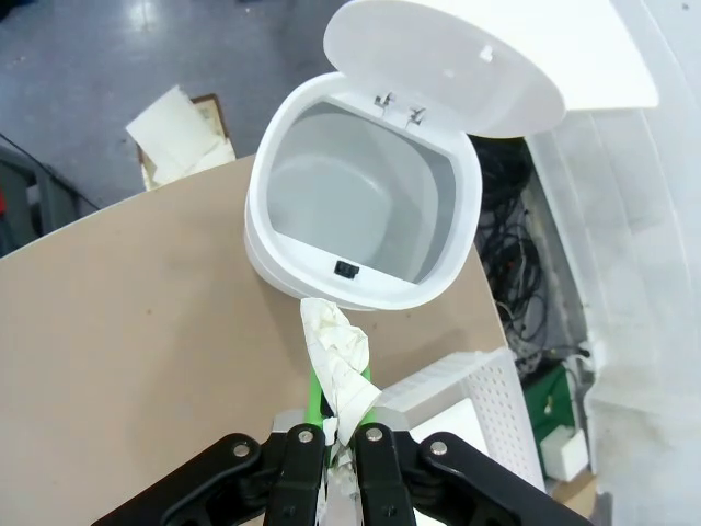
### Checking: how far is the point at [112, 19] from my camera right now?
Its depth is about 1084 millimeters.

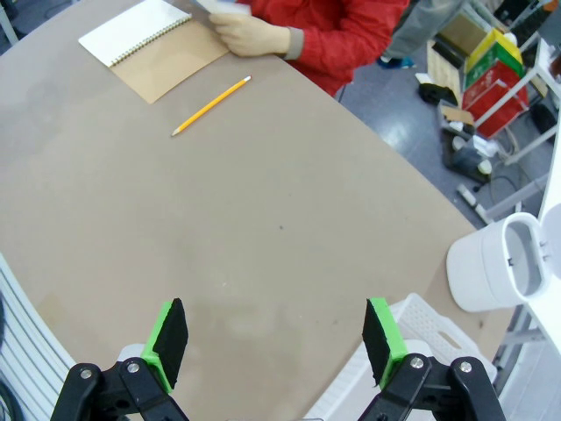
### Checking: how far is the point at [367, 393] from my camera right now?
Its depth is about 393 millimeters.

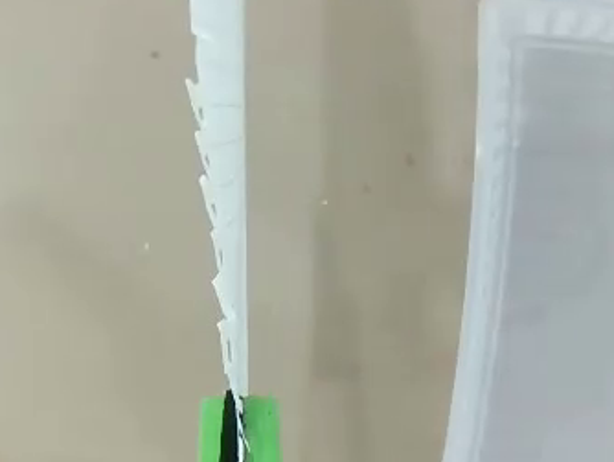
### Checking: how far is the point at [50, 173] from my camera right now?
Its depth is about 403 millimeters.

